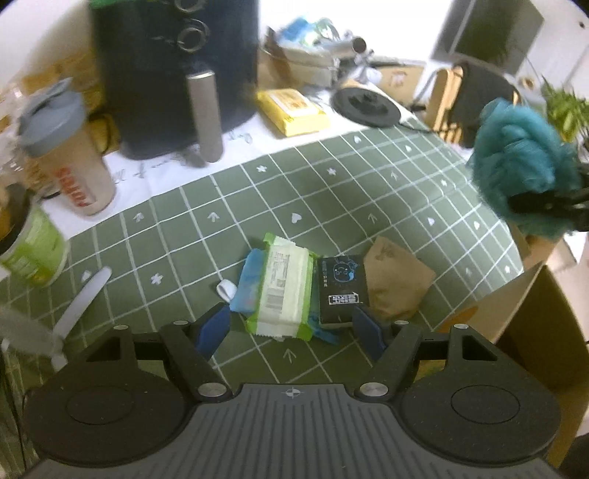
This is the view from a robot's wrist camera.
**Question:** What depth would a depth sensor at the camera report for the spot at pixel x=387, y=134? Answer in m. Leave out the unit.
**Answer:** 0.486

**Question:** Depth estimate for the spot at pixel x=182, y=203, please. Answer in m. Leave out the unit.
**Answer:** 0.350

**Question:** Which object, the spot at pixel x=186, y=257 or the spot at pixel x=327, y=130, has more distance to the camera?
**Answer:** spot at pixel x=327, y=130

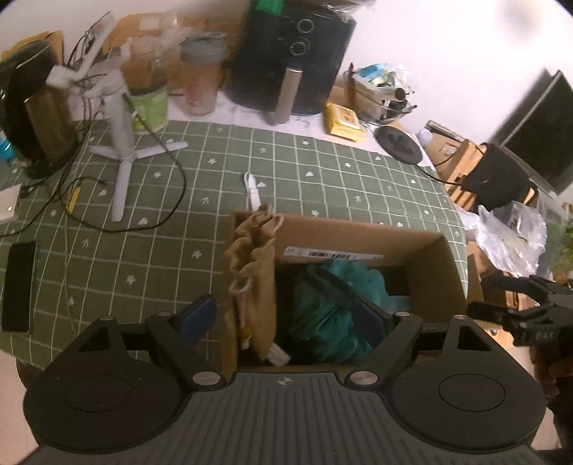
**Question:** What depth would a depth sensor at the camera report for the spot at pixel x=65, y=278? Answer in m. Leave out the unit.
**Answer:** 0.301

**Question:** Depth estimate for the spot at pixel x=373, y=60, please. Answer in m. Leave out the unit.
**Answer:** 0.765

